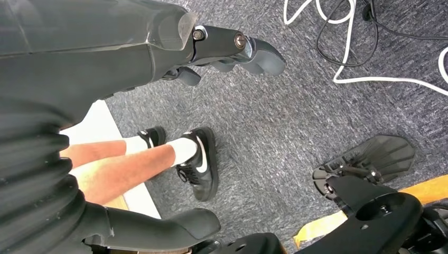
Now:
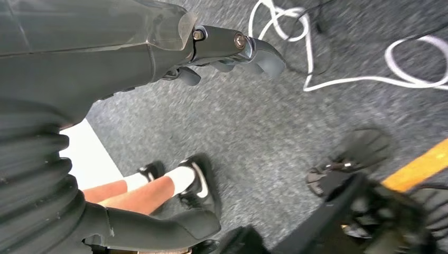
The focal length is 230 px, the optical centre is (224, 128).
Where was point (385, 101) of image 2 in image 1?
[421, 109]
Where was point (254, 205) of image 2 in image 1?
[252, 189]
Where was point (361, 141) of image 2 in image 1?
[383, 147]
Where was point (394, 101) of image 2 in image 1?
[431, 111]
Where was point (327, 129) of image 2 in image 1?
[348, 127]
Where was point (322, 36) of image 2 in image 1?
[367, 23]
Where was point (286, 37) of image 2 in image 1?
[325, 17]
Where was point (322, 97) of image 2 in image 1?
[350, 92]
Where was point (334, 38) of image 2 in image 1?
[382, 28]
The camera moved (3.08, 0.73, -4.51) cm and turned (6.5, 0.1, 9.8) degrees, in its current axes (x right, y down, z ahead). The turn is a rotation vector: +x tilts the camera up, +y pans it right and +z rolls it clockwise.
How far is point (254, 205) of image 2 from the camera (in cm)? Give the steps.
Match in image 1: (252, 189)
Lens distortion: small
Without the rotation = (252, 189) rotated by (-6.5, -0.1, -9.8) degrees = (265, 212)
Disparity in x = 265 − 254 = 11 px
Pixels from centre = 265 − 224 = 41 px
Depth = (focal length × move right − pixels from centre × move ahead) ÷ disparity = (230 × 3.08 − 41 × (-4.51)) ÷ 11 = (708.4 − (-184.91)) ÷ 11 = 893.31 ÷ 11 = 81.2 cm
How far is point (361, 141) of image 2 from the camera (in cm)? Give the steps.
Match in image 1: (383, 147)
Lens distortion: small
Without the rotation = (383, 147) rotated by (-6.5, -0.1, -9.8) degrees = (387, 146)
Disparity in x = 387 − 361 = 26 px
Pixels from centre = 387 − 224 = 163 px
Depth = (focal length × move right − pixels from centre × move ahead) ÷ disparity = (230 × 3.08 − 163 × (-4.51)) ÷ 26 = (708.4 − (-735.13)) ÷ 26 = 1443.53 ÷ 26 = 55.5 cm
